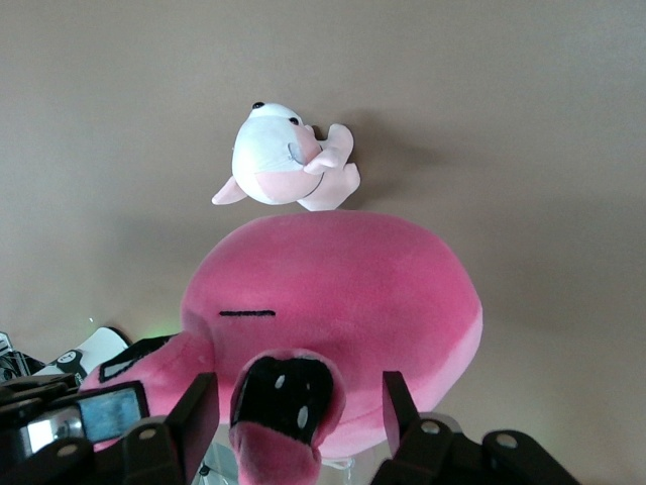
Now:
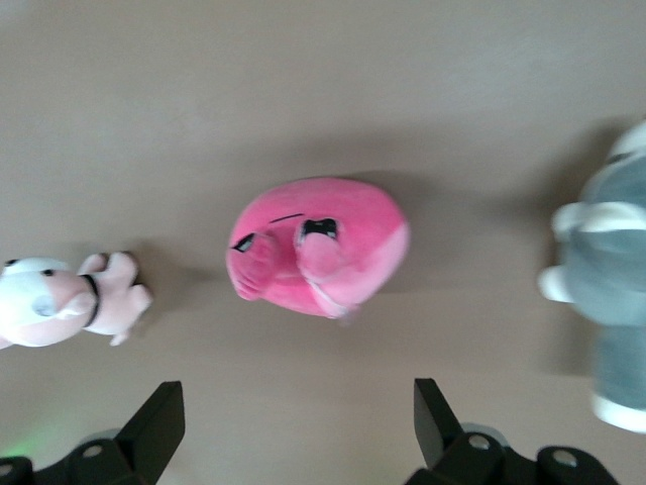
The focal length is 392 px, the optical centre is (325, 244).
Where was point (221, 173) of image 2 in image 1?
[497, 28]
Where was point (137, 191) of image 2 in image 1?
[376, 52]
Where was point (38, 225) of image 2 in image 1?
[244, 92]
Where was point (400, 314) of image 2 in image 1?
out of view
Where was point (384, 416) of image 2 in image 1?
[621, 346]
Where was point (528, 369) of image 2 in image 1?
out of view
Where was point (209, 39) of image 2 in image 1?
out of view
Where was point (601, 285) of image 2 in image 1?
out of view
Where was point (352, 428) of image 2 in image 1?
[571, 355]
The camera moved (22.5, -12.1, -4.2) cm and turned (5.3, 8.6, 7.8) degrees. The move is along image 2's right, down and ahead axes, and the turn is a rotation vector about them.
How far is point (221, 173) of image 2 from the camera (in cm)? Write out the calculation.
Same point in image 1: (497, 28)
Lens distortion: small
With the camera's turn undone = (497, 28) rotated by (-5.3, -8.6, -7.8) degrees = (400, 66)
Parallax in x = 400 - 221 = 179 px
Pixels from centre = 400 - 325 = 75 px
Depth = (focal length * move right - pixels from centre * move ahead) / parallax = (392 * 22.5 - 75 * (-4.2)) / 179 = (8820 - (-315)) / 179 = 9135 / 179 = 51.0 cm
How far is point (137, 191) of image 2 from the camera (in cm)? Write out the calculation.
Same point in image 1: (376, 52)
Lens distortion: small
With the camera's turn undone = (376, 52) rotated by (-5.3, -8.6, -7.8) degrees = (293, 95)
Parallax in x = 293 - 137 = 156 px
Pixels from centre = 293 - 325 = -32 px
Depth = (focal length * move right - pixels from centre * move ahead) / parallax = (392 * 22.5 - (-32) * (-4.2)) / 156 = (8820 - 134.4) / 156 = 8685.6 / 156 = 55.7 cm
